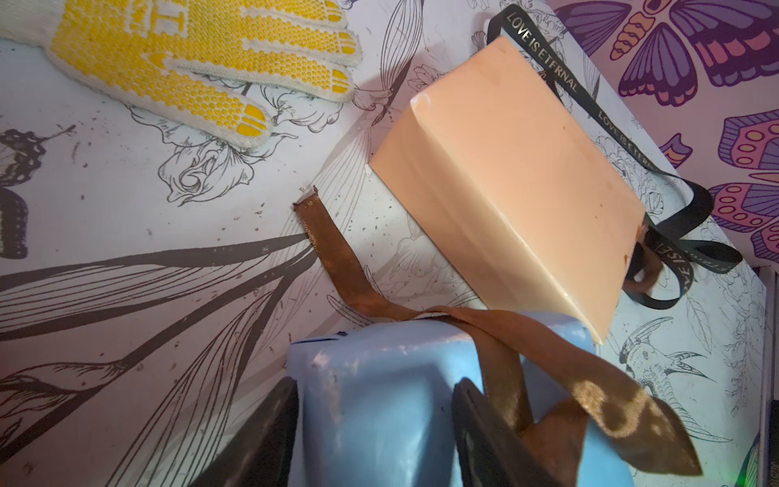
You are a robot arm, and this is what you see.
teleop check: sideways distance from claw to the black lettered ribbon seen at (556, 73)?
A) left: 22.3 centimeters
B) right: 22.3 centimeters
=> B
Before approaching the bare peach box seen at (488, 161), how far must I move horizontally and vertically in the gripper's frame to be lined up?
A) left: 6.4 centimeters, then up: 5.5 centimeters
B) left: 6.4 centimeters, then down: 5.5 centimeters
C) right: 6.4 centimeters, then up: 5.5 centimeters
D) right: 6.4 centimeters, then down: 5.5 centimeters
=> C
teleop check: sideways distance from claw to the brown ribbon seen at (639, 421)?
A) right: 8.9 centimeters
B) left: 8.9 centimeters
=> A
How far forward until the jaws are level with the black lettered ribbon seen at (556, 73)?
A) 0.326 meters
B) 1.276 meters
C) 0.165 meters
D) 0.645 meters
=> A
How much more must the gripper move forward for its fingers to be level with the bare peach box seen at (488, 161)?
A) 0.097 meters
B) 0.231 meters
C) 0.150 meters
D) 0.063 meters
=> A
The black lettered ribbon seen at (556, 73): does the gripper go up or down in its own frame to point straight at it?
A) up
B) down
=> A
